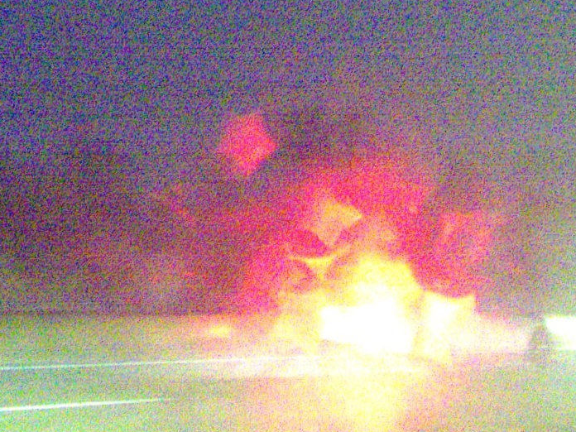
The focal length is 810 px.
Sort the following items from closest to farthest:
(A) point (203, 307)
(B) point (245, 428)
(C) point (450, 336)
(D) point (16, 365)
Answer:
(B) point (245, 428) → (D) point (16, 365) → (C) point (450, 336) → (A) point (203, 307)

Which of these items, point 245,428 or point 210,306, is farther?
point 210,306

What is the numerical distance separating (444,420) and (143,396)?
347 centimetres

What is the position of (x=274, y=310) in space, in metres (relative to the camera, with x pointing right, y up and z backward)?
(-0.23, -1.45, -12.87)

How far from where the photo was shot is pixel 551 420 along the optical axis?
28.8ft

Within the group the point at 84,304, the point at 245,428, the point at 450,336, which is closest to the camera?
the point at 245,428

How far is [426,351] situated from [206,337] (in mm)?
4268

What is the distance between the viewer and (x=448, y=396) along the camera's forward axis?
1041 centimetres

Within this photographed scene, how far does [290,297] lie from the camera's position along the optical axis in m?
12.9

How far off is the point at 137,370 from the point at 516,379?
5.64m

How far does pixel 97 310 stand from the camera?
1452cm

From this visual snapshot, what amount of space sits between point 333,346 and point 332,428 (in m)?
5.10

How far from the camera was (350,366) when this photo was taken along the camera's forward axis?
1315 centimetres

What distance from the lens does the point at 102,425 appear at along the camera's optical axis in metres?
7.62

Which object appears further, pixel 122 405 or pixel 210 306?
pixel 210 306

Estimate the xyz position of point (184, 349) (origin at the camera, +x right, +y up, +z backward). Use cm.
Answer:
(-197, -242, -1514)

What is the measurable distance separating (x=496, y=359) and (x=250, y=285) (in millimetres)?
4837

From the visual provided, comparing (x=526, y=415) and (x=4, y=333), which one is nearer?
(x=526, y=415)

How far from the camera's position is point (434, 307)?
14.4 meters

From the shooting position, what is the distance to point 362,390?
1056 cm

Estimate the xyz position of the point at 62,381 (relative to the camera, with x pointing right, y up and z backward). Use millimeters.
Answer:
(-2965, -2078, -10413)

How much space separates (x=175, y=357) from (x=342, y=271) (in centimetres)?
340

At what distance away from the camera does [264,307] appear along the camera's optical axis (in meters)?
13.2
